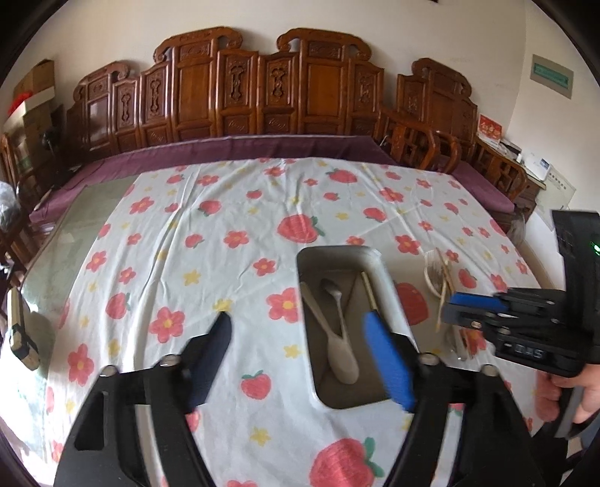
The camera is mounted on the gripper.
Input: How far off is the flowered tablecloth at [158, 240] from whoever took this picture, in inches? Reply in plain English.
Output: The z-distance from the camera to the flowered tablecloth at [158, 240] is 14.7 in.
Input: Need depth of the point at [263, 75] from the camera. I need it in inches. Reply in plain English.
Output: The distance from the camera to the point at [263, 75] comes out to 36.4 in.
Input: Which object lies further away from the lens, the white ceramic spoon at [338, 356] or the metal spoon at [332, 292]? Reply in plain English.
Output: Between the white ceramic spoon at [338, 356] and the metal spoon at [332, 292], the one lying at greater depth is the metal spoon.
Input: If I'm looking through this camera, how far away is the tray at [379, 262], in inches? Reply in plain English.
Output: As far as I can tell, the tray at [379, 262] is 12.2 in from the camera.
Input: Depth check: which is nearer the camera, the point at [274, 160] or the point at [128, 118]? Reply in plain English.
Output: In this photo, of the point at [274, 160] and the point at [128, 118], the one closer to the camera is the point at [274, 160].
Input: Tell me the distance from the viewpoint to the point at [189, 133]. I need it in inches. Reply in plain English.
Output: The camera depth at the point at [189, 133] is 41.0 in.
